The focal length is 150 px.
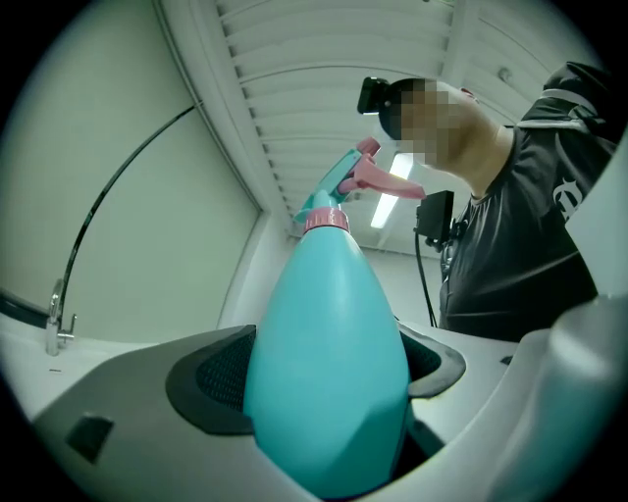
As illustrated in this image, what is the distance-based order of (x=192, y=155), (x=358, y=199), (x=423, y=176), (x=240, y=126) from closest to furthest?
(x=192, y=155), (x=240, y=126), (x=423, y=176), (x=358, y=199)

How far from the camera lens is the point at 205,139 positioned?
1114 millimetres

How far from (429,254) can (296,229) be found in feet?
9.72

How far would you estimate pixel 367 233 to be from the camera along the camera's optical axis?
2970mm

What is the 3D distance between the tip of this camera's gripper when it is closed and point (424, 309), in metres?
3.25

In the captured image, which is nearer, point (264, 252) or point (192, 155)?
point (192, 155)

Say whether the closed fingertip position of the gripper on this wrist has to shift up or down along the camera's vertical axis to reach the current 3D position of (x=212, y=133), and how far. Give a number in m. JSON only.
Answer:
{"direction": "up", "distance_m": 1.322}

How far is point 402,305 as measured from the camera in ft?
8.17

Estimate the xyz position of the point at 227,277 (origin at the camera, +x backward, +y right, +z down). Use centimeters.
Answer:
(-191.1, -130.9, 38.6)

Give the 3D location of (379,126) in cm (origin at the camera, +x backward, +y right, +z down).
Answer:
(-118.4, 61.5, -126.5)

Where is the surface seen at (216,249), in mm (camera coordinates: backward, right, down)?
(-1656, -1289, -20)

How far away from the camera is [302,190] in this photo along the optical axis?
2.33m

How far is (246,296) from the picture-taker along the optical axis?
2.10m

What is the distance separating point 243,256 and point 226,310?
33.67 inches

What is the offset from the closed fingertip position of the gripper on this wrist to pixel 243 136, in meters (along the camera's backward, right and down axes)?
(-1.246, -0.871, -1.378)

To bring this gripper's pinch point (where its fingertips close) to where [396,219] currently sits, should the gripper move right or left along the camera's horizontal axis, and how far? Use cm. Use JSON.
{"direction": "right", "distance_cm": 125.5}

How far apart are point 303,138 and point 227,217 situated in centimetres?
137.3

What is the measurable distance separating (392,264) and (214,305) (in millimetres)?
3142

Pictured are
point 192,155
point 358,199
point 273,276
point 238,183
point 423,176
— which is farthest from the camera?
point 273,276

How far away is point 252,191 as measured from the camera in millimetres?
2059

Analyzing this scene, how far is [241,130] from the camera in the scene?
1.29 metres

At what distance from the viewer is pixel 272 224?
2.58 metres

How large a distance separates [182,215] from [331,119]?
5.854 ft

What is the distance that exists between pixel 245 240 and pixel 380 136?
229.6 cm

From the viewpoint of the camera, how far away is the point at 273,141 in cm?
158.2

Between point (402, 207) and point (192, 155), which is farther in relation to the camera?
point (402, 207)

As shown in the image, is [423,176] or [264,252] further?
[264,252]
